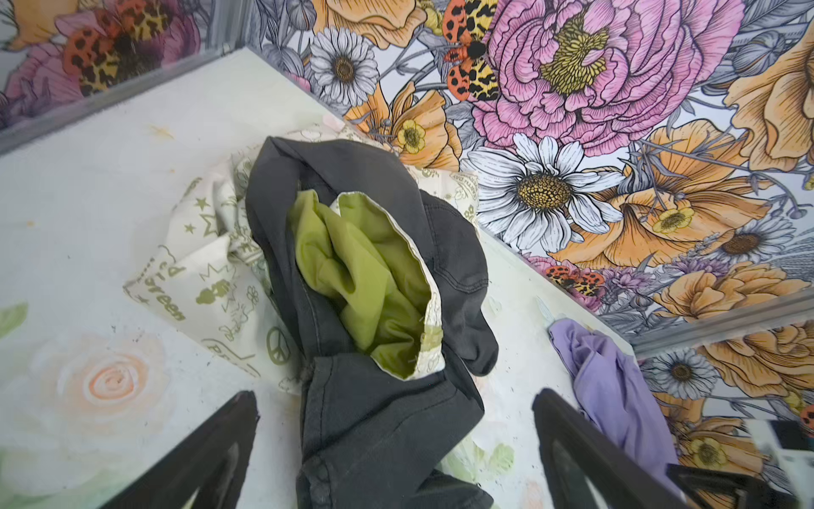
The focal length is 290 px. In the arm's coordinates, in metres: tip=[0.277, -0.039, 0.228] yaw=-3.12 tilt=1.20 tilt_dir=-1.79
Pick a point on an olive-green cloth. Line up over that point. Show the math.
Olive-green cloth: at (357, 264)
Going straight down, the gripper lands at: (253, 457)
Error right in the image ≈ 0.020 m
Error up in the image ≈ 0.114 m
Image right, in the arm's axes = (cos(yaw), sin(yaw)) = (cos(-3.12), sin(-3.12)) = (-1.000, -0.022)
Image up, in the arm's axes = (-sin(yaw), cos(yaw)) = (0.022, -1.000)
Move = error right · image right + error up · image up = 0.020 · (-1.000, -0.022) + 0.114 · (0.022, -1.000) = (-0.017, -0.114) m
Target = tip + move = (0.277, -0.039) + (-0.017, -0.114) = (0.260, -0.153) m
Distance to move = √((-0.017)² + (-0.114)²) = 0.115 m
Lined up already (within 0.02 m)? 0.115 ≥ 0.02, so no
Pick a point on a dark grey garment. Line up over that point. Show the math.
Dark grey garment: at (383, 426)
Going straight down, the gripper lands at: (253, 457)
Error right in the image ≈ 0.086 m
Error up in the image ≈ 0.019 m
Image right, in the arm's axes = (cos(yaw), sin(yaw)) = (cos(-3.12), sin(-3.12)) = (-1.000, -0.022)
Image up, in the arm's axes = (-sin(yaw), cos(yaw)) = (0.022, -1.000)
Move = error right · image right + error up · image up = 0.086 · (-1.000, -0.022) + 0.019 · (0.022, -1.000) = (-0.086, -0.021) m
Target = tip + move = (0.277, -0.039) + (-0.086, -0.021) = (0.191, -0.060) m
Distance to move = √((-0.086)² + (-0.021)²) = 0.089 m
Lined up already (within 0.02 m)? 0.089 ≥ 0.02, so no
